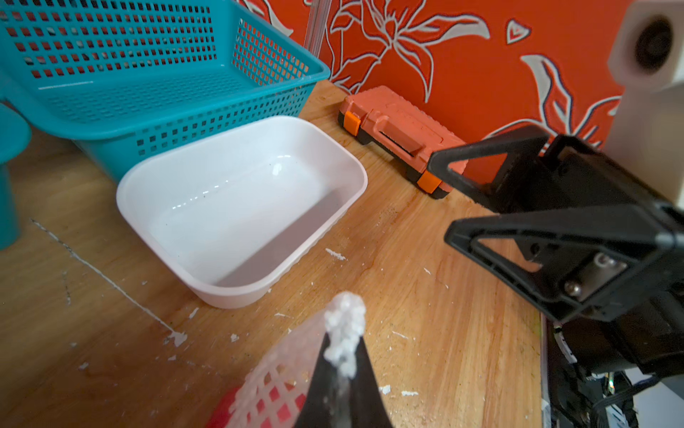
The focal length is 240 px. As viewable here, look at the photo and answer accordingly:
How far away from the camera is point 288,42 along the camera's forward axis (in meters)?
0.421

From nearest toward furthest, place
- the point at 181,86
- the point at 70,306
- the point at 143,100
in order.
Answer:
the point at 70,306
the point at 143,100
the point at 181,86

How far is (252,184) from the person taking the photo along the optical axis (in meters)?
0.326

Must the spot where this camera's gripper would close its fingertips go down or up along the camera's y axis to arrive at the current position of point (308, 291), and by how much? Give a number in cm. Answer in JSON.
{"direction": "down", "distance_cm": 3.8}

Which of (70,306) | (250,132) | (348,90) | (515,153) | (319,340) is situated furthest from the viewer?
(348,90)

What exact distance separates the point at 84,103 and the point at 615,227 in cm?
51.7

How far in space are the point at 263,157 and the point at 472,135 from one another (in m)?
0.497

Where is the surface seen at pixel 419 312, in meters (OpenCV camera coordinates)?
(0.093, 0.125, 0.303)

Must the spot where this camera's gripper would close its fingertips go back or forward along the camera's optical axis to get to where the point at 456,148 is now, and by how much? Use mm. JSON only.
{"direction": "forward", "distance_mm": 74}

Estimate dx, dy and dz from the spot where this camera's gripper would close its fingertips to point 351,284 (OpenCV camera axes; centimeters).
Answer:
(0.7, 3.8, 19.9)

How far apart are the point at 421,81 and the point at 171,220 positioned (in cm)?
58.9

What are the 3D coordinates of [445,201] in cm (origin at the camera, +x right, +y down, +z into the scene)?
(19.8, -1.0, 47.6)

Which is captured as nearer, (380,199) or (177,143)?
(177,143)

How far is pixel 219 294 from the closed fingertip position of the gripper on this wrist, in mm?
125

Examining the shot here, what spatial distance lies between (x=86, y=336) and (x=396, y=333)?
0.278 meters

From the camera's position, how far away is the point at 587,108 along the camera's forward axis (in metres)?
0.458

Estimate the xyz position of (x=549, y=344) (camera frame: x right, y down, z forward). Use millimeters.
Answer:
(291, 183, 341)

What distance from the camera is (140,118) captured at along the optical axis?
19.9 centimetres

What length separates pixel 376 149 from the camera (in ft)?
1.660

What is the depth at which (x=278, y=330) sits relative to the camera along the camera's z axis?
0.235 meters

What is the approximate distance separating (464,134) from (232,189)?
1.779 feet

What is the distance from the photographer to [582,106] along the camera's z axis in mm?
460

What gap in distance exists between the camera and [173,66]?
1.344ft

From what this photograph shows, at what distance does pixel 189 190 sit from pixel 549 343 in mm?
515

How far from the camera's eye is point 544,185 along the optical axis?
17.1cm

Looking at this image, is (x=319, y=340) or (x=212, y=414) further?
(x=212, y=414)

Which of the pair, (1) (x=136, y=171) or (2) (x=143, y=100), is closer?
(1) (x=136, y=171)
